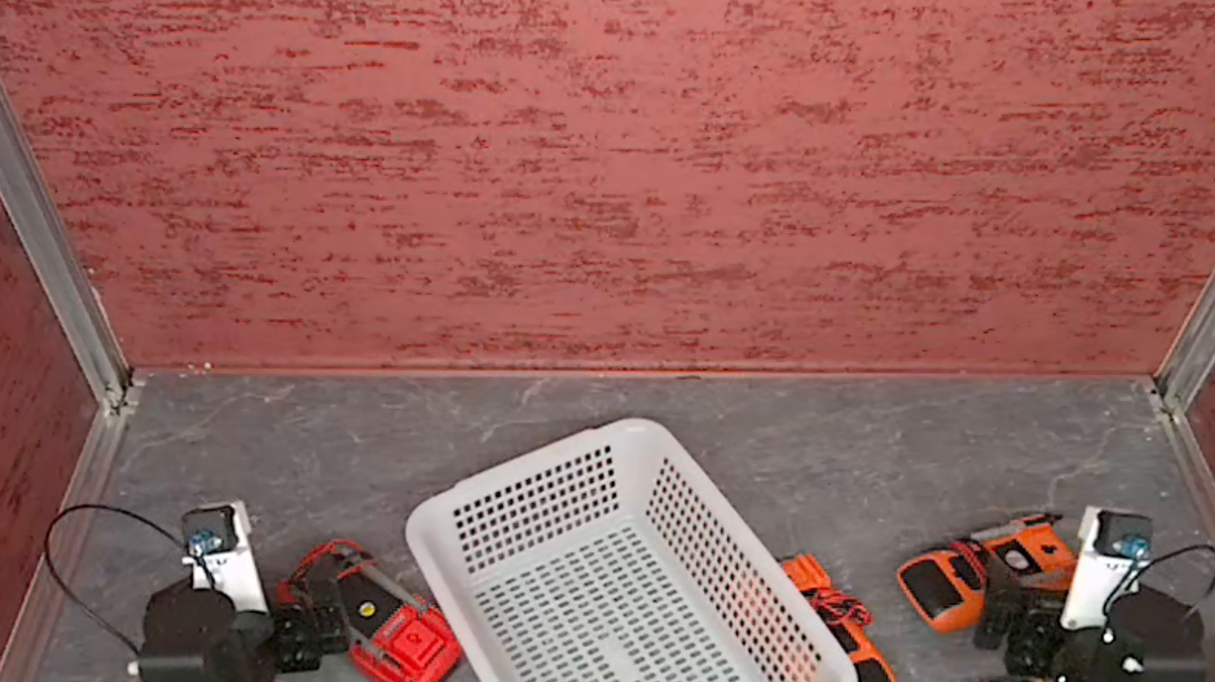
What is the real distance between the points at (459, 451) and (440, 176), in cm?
28.0
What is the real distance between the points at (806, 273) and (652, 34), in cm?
32.1
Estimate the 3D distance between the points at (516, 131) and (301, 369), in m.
0.397
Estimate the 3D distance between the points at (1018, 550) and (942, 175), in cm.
36.3
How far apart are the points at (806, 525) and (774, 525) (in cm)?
3.3
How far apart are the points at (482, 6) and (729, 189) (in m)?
0.289
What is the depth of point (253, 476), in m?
1.147
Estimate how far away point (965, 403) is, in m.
1.225
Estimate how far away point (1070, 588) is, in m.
0.819
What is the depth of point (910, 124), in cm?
102.9
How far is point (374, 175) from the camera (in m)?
1.067
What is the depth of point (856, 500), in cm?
112.9
